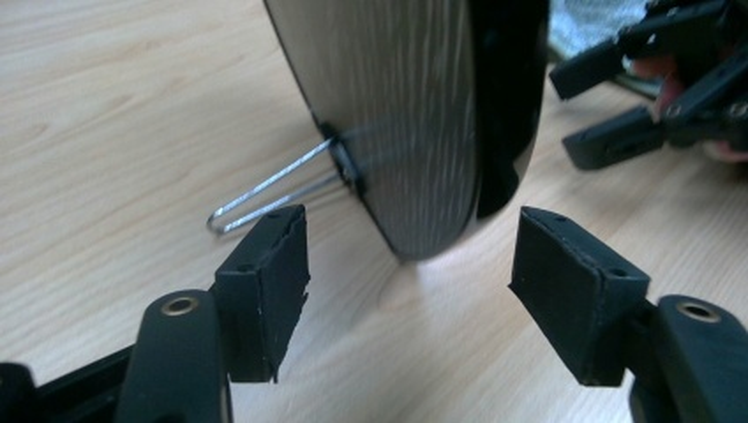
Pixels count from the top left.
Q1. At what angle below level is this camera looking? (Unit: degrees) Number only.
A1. 51

